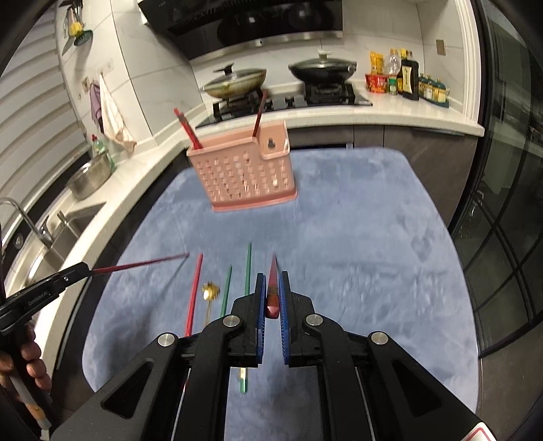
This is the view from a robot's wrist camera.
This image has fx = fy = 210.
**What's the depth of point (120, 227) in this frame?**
Around 19.3 inches.

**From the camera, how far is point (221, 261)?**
Around 13.8 inches.

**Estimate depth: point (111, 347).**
Around 10.0 inches.

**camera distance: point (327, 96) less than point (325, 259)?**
No.

